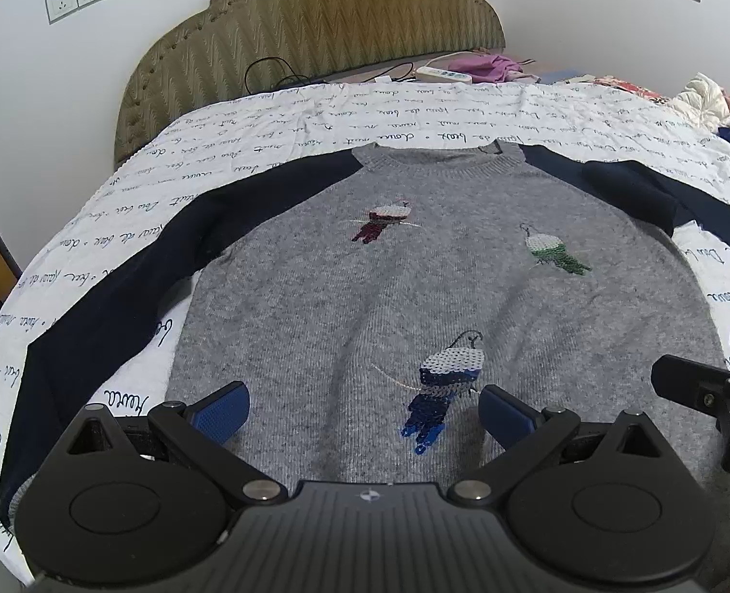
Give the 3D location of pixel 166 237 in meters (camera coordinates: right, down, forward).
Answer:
(-0.165, -0.049, 0.264)

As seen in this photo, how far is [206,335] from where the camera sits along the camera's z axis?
0.215 metres

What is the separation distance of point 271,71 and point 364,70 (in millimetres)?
393

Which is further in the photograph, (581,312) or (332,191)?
(332,191)

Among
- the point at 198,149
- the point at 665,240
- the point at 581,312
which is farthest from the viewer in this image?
the point at 198,149

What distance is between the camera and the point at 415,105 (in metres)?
0.552

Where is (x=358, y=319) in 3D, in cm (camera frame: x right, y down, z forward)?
(-0.4, 1.4, 21.0)

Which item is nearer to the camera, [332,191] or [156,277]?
[156,277]

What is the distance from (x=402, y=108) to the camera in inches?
21.60

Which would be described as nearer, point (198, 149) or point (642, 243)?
point (642, 243)

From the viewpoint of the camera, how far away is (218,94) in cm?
84.6

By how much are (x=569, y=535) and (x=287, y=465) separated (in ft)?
0.451

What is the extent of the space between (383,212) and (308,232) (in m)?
0.068

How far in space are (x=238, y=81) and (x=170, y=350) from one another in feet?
3.146

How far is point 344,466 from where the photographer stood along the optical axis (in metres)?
0.139

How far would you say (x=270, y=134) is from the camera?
0.510 m

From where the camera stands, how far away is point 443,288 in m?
0.231

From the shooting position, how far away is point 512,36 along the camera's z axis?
64.90 inches

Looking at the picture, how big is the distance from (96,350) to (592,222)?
1.431 ft

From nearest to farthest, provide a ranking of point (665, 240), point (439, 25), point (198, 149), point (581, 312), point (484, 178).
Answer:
point (581, 312) < point (665, 240) < point (484, 178) < point (198, 149) < point (439, 25)

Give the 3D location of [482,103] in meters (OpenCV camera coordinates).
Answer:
(0.211, -0.347, 0.555)

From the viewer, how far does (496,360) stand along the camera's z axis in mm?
173

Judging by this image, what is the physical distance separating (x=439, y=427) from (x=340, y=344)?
0.078 meters
